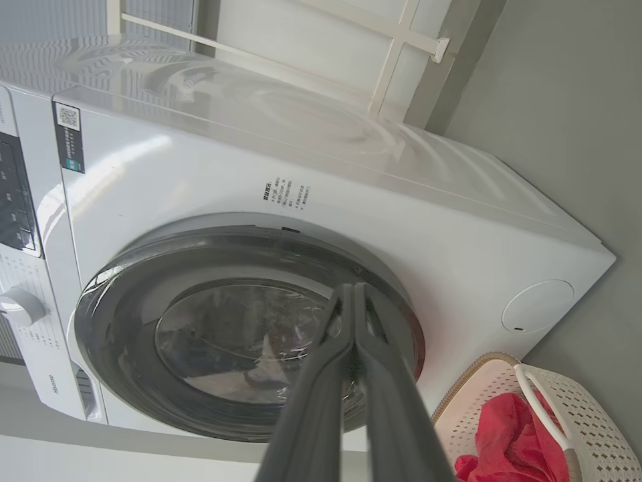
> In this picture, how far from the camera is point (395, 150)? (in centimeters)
45.6
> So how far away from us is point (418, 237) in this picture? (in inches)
14.4
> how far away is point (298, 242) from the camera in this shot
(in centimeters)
32.4
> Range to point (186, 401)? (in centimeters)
53.1
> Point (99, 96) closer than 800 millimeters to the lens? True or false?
True.
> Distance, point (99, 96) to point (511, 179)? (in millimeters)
586
